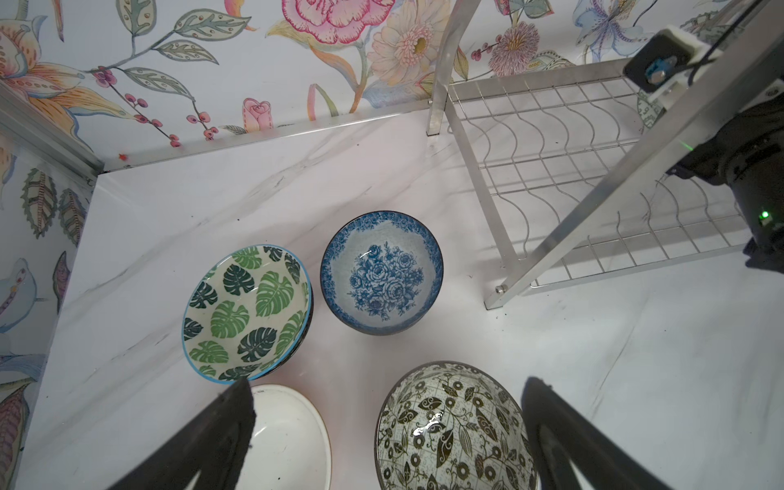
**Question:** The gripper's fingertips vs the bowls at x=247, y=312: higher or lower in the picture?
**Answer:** In the picture, the gripper's fingertips appear lower than the bowls at x=247, y=312.

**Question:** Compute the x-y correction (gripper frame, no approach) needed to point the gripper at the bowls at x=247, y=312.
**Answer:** It's 5.9 in to the left and 4.3 in down.

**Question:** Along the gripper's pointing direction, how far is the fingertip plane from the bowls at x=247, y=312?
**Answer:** About 6.5 in along the axis.

